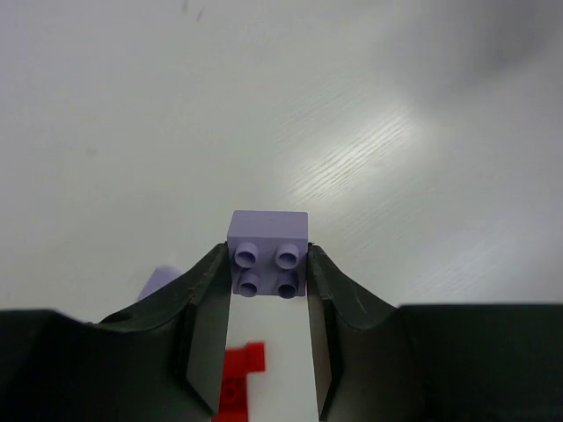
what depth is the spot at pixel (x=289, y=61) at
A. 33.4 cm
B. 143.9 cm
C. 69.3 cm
A.
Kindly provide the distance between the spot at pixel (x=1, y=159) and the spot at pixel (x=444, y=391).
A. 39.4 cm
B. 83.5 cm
A.
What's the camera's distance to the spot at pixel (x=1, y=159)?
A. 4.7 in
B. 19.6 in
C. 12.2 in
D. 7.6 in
C.
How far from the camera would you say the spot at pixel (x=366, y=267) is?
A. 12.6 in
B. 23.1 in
A.
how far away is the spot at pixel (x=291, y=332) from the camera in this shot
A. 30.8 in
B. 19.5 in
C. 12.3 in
C.
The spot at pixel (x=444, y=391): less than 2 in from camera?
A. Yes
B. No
A.
